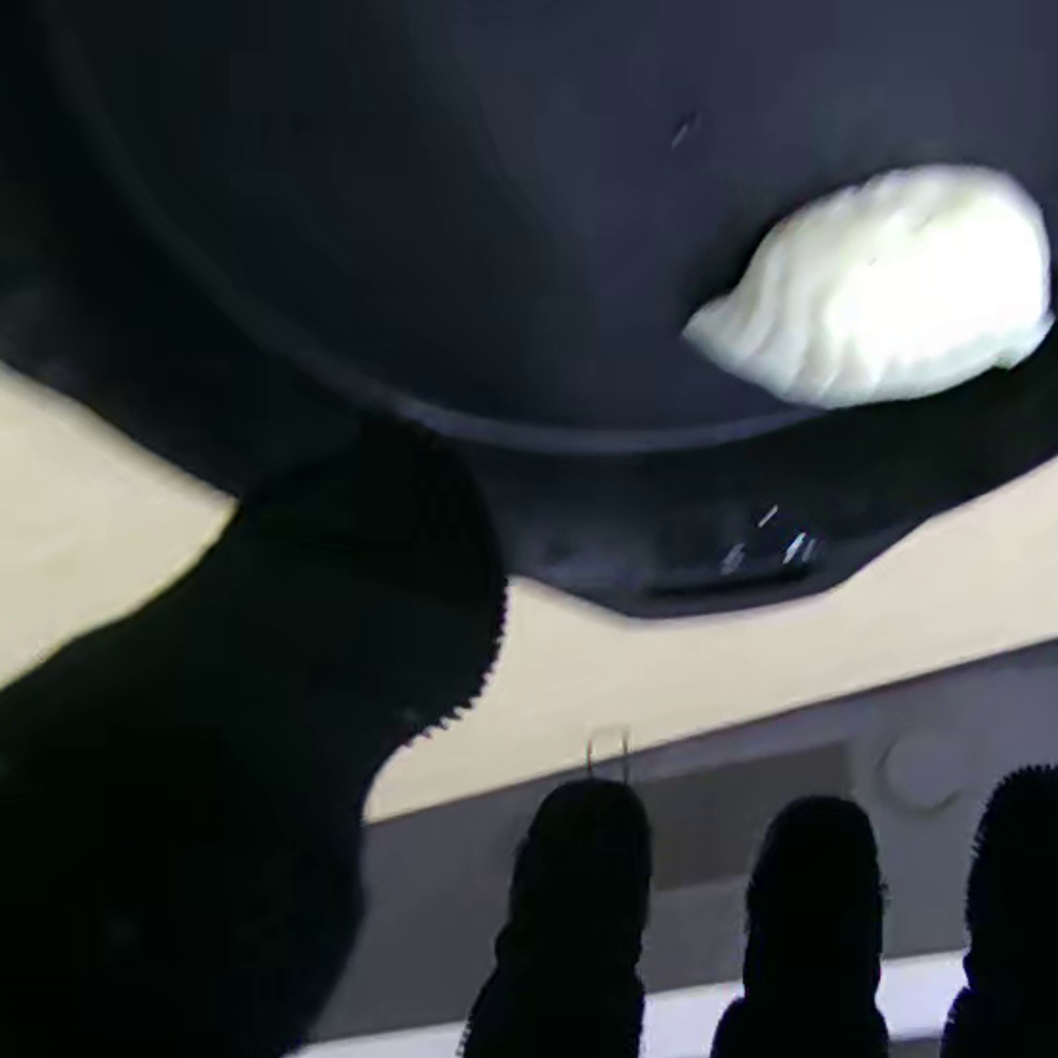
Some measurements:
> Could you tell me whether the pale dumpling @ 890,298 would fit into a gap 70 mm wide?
yes
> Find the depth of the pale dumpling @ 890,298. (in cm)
I'd estimate 20.1 cm.
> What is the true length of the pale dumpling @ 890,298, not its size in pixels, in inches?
2.8 in end to end.
